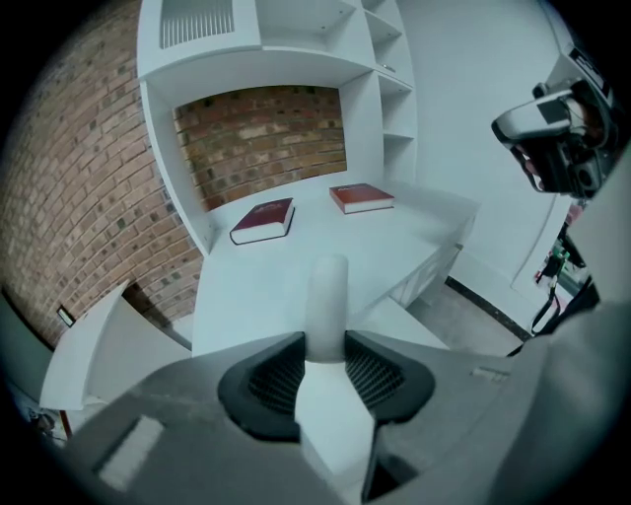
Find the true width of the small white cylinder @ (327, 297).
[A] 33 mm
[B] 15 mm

A

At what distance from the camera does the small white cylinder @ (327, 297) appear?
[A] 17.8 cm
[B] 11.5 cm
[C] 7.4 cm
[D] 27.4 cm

B

